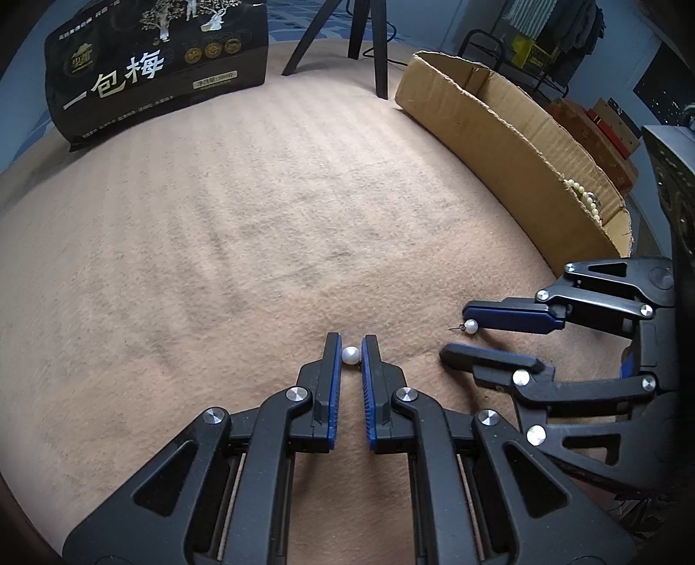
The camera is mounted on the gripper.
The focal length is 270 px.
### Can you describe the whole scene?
A tan, faintly striped fabric covers the surface, with two dark grippers reaching in from the bottom and the right. A black printed bag lies at the upper left, and an open cardboard box stands at the upper right. Clothes and other boxes can be seen in the background.

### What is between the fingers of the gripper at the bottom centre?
A small round white bead.

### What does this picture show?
It shows black robot grippers with blue finger pads working with small white beads over a tan fabric surface.

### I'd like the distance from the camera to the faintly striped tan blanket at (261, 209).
5.9 in

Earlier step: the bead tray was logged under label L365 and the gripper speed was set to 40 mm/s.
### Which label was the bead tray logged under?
L365

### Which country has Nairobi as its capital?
Nairobi is the capital of Kenya.

